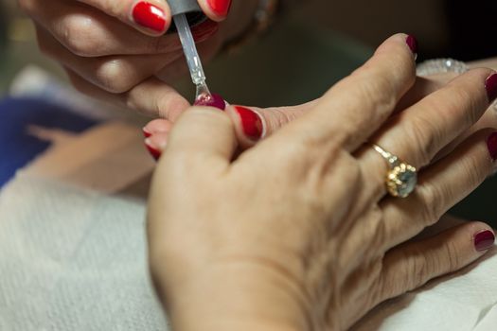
<question>Which has the larger distance to the camera, the gold ring or the sparkling jewelry at (441, 66)?</question>
<answer>sparkling jewelry</answer>
<question>How long is the sparkling jewelry at (441, 66), measured along its longest visible side (m)? Leave out the unit.</question>
<answer>0.021</answer>
<question>Along the viewing direction, how far away is the nail polish brush (m)? Leave out the unit.</question>
<answer>0.371</answer>
<question>For a two-finger grasp, how wide is the nail polish brush (m)? Leave out the unit.</question>
<answer>0.005</answer>
